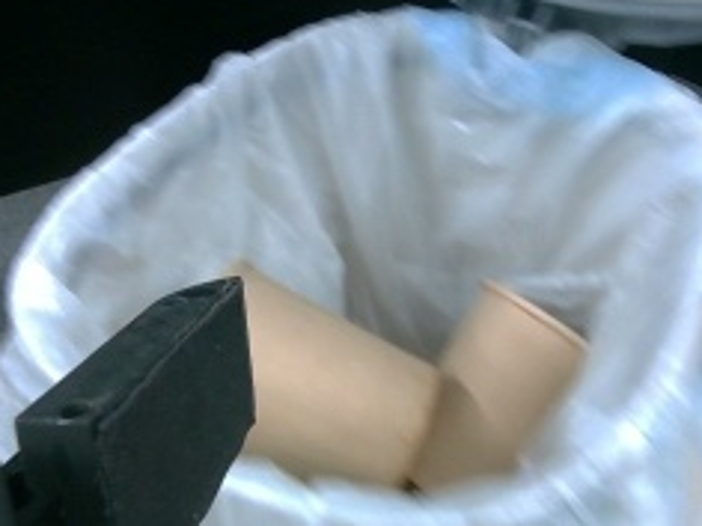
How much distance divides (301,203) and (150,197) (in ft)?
0.23

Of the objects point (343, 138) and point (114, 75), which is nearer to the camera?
point (343, 138)

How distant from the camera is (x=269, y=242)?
280mm

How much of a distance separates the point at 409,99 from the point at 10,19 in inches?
41.78

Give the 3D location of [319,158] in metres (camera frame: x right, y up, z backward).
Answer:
(-0.012, 0.045, -0.287)

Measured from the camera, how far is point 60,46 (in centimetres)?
117.4

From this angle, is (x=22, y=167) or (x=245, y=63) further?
(x=22, y=167)

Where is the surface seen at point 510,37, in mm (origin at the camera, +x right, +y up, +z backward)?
(63, 89, -247)

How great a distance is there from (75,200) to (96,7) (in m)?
1.07

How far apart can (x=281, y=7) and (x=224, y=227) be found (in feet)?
3.52

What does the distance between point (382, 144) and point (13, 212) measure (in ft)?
5.17

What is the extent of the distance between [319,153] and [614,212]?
127 mm

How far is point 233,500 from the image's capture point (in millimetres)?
139

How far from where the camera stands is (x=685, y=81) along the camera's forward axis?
1384 mm

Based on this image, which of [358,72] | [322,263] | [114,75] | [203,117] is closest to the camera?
[203,117]

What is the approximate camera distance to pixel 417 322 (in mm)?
326

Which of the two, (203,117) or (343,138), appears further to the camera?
(343,138)

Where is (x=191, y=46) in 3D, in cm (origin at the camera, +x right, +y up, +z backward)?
(-28.1, 39.4, -123.7)

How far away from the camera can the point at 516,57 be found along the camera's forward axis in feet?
0.79

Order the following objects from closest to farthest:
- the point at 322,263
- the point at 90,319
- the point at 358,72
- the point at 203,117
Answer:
the point at 90,319 → the point at 203,117 → the point at 358,72 → the point at 322,263

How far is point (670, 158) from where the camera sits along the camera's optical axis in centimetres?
20.8

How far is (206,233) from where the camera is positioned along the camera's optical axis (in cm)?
26.1

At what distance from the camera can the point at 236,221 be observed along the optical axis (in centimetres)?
26.9
